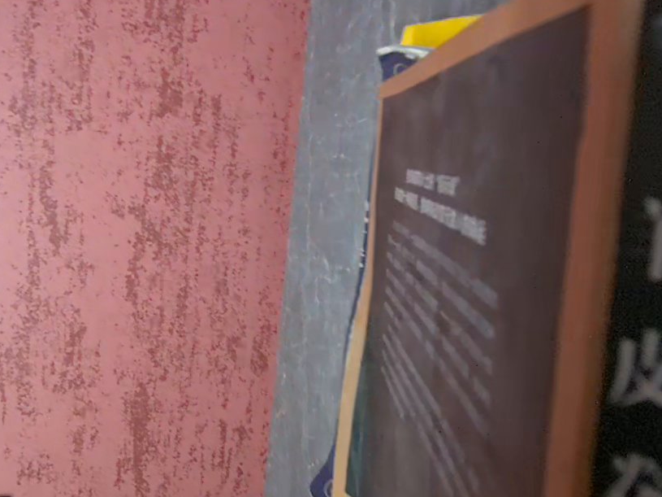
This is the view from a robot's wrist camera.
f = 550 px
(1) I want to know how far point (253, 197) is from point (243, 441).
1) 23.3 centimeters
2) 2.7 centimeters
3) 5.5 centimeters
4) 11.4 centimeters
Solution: 1) 23.3 centimeters
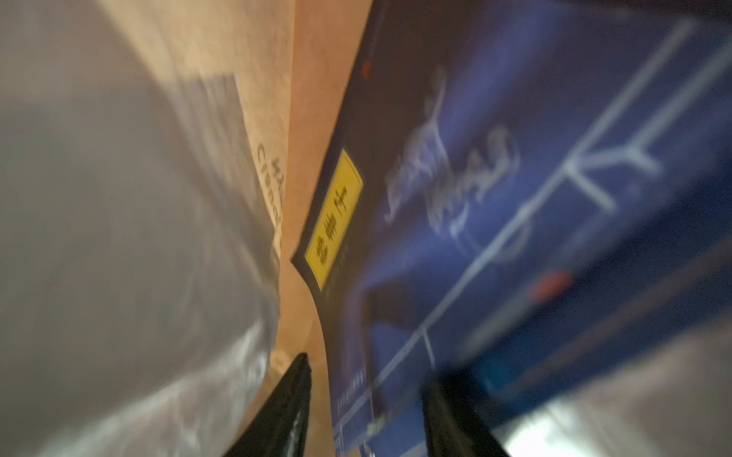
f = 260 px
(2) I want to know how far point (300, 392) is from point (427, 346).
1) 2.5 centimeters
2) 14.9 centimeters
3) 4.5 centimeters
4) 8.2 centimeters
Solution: 3) 4.5 centimeters
